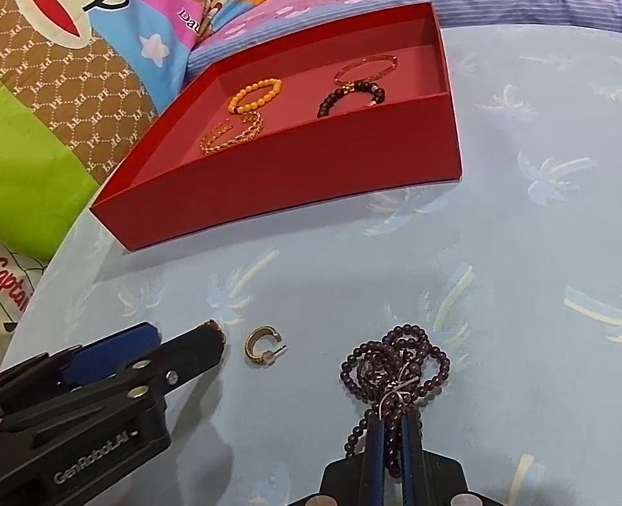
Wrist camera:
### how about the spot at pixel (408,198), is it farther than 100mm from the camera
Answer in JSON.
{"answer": true}

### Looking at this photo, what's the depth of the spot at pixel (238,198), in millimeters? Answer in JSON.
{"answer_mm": 231}

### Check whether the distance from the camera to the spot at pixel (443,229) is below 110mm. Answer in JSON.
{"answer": false}

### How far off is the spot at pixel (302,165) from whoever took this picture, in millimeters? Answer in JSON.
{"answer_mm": 207}

